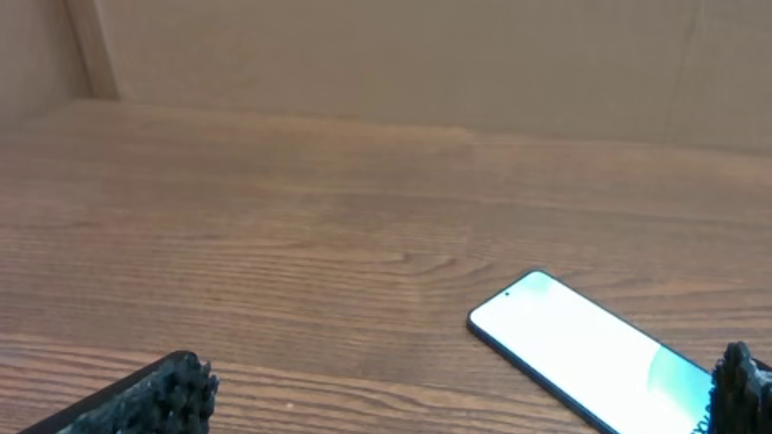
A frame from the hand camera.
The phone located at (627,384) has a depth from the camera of 299 millimetres.
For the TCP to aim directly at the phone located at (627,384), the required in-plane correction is 91 millimetres right and 157 millimetres down.
